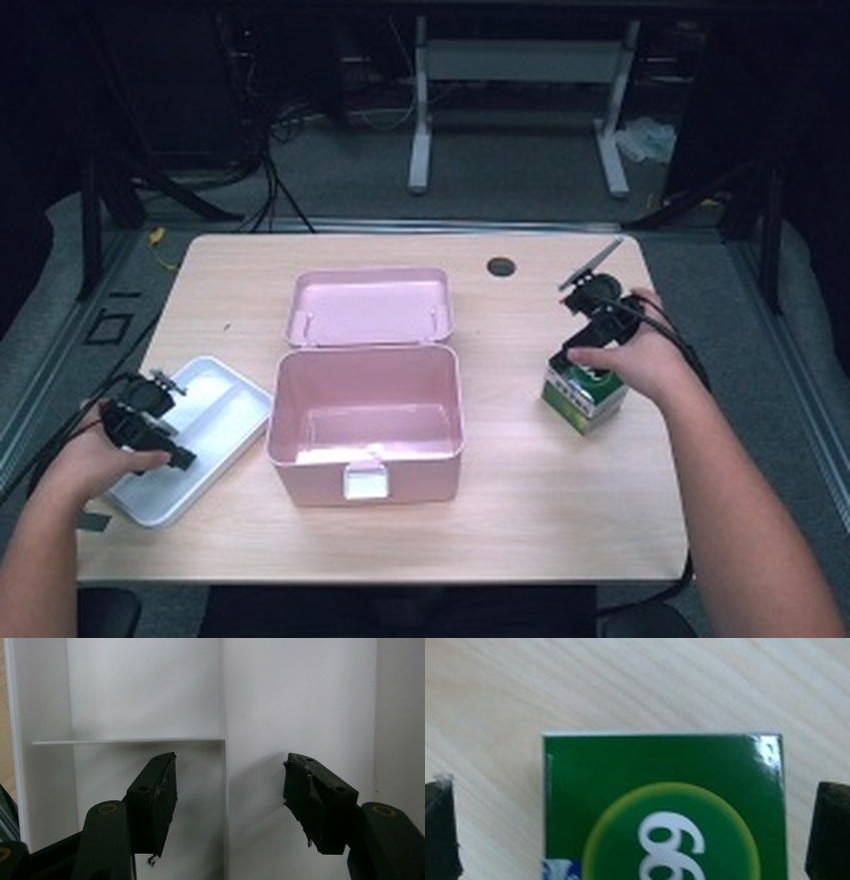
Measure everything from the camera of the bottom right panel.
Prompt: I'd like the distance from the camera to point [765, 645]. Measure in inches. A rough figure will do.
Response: 9 inches

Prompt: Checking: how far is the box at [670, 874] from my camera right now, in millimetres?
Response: 136 millimetres

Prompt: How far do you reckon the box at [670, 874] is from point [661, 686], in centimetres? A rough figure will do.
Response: 11 centimetres

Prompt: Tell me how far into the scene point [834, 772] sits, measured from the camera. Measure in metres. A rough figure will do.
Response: 0.23 metres

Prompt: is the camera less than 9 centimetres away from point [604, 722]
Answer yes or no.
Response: no

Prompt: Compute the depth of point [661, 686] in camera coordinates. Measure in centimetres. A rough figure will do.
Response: 22 centimetres

